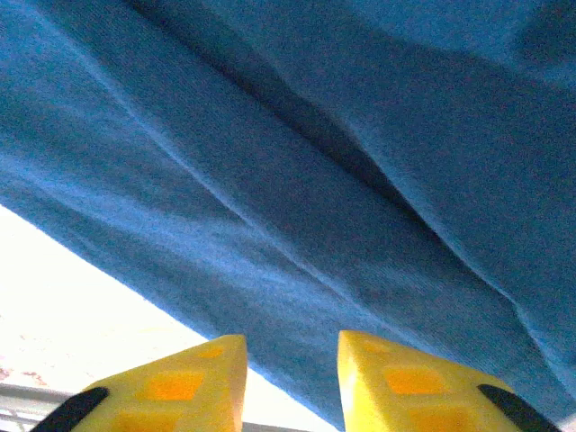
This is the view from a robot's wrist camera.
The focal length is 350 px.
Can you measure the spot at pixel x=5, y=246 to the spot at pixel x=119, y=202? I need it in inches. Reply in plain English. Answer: I get 3.8 inches.
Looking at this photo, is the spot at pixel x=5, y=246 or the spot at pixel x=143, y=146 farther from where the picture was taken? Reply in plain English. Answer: The spot at pixel x=5, y=246 sits farther back.
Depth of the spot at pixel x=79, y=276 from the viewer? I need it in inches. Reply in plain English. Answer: 6.6 inches from the camera.
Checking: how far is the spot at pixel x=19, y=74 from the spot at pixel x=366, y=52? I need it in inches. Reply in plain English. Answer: It's about 4.4 inches.
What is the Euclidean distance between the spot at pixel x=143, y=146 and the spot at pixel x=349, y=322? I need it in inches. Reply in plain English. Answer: ~3.8 inches
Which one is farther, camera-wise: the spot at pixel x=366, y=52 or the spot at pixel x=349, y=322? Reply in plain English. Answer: The spot at pixel x=349, y=322, I'd say.
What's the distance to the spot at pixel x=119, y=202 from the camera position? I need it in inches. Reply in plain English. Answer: About 4.9 inches.
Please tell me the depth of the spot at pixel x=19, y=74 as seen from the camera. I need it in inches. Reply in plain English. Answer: 4.5 inches.
